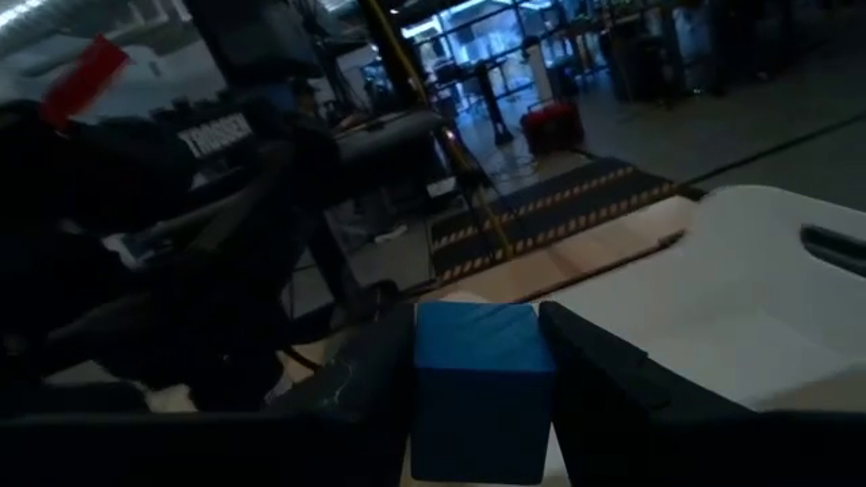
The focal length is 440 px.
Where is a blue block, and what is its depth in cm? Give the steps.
Pixel: (485, 367)
Opposite edges: (417, 391), (551, 395)
Apparent span = sqrt((551 - 417)**2 + (395 - 391)**2) = 134 px
Actual span ~ 2.6 cm
Depth = focal length * actual span / apparent span = 440 * 2.6 / 134 = 8.5 cm
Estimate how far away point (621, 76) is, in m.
3.735
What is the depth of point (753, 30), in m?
3.290
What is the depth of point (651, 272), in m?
0.262
